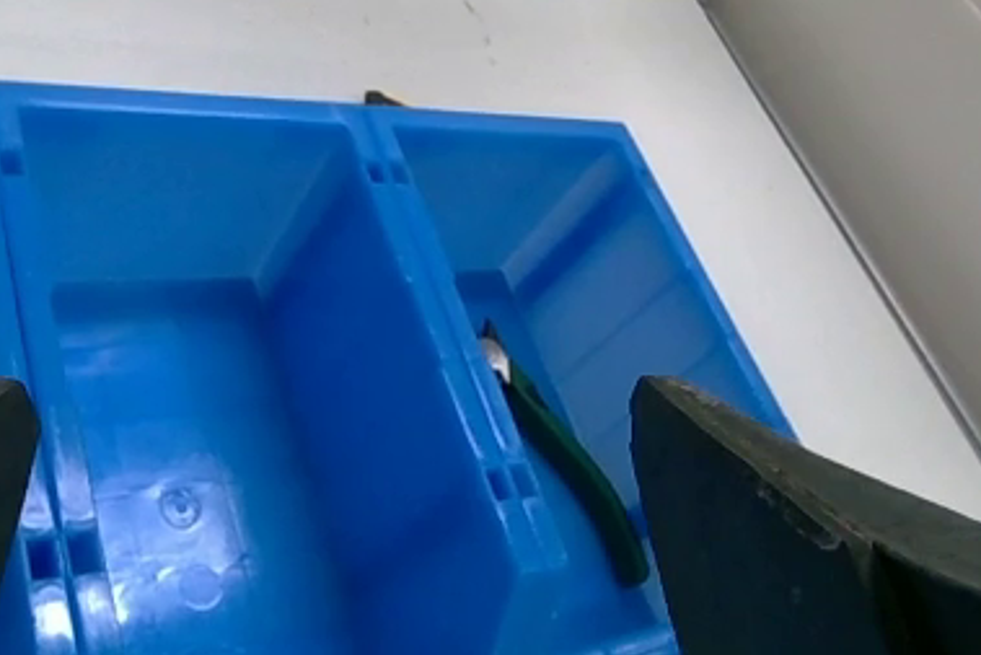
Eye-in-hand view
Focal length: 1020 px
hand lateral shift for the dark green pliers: right by 9.5 cm
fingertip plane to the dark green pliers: 17.8 cm
